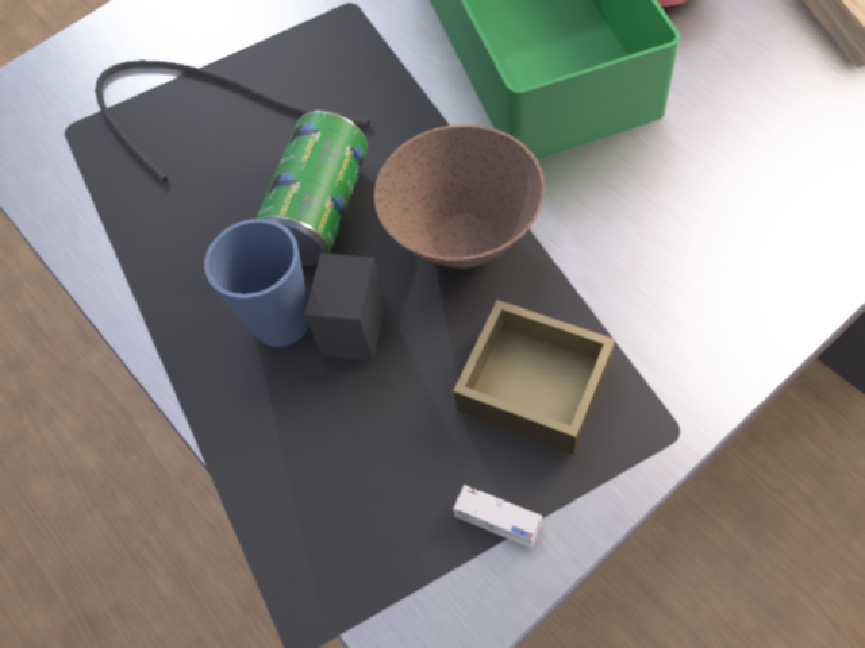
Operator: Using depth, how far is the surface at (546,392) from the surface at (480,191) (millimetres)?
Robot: 191
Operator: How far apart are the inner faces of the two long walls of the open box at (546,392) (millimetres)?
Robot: 71
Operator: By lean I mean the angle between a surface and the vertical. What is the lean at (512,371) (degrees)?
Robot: 90
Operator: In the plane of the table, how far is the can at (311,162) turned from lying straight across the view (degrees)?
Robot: 76
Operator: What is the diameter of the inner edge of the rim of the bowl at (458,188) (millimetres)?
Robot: 129
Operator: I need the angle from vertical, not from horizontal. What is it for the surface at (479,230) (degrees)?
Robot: 90
